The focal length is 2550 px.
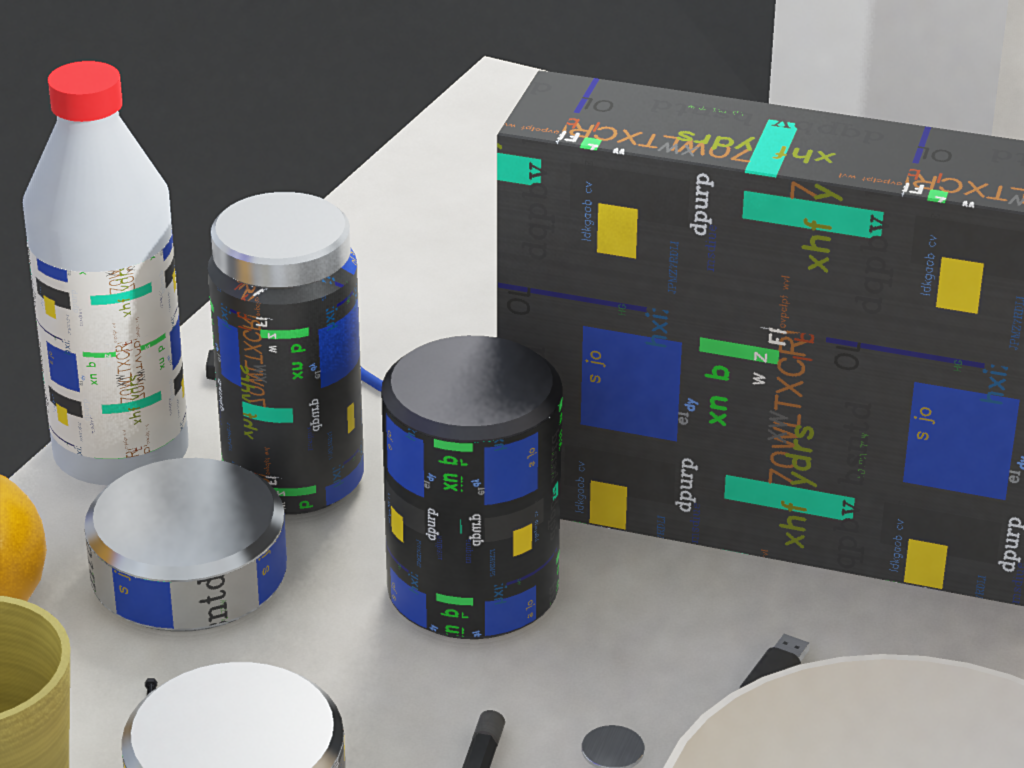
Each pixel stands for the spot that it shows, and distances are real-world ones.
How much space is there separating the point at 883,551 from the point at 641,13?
2.023 meters

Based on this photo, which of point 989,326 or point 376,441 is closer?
point 989,326

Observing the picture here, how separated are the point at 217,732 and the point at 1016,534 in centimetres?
34.7

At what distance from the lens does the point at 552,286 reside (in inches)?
42.36

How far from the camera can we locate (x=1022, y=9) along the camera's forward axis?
7.852ft

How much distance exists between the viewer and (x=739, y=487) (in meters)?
1.104

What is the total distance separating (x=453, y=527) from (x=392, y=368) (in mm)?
70

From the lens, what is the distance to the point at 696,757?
3.119 feet

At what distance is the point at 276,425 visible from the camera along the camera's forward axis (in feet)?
3.647

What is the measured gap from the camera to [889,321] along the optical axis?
103.6 centimetres

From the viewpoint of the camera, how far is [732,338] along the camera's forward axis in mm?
1063

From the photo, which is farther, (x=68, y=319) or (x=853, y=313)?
(x=68, y=319)

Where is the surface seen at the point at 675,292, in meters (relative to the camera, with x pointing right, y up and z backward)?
(0.068, 0.038, -1.059)

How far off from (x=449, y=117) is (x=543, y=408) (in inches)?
18.15

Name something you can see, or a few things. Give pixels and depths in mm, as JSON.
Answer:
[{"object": "coin", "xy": [613, 747], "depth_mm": 1018}]

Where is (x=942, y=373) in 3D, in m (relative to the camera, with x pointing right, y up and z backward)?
(0.176, 0.004, -1.042)

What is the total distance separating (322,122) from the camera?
2828 millimetres
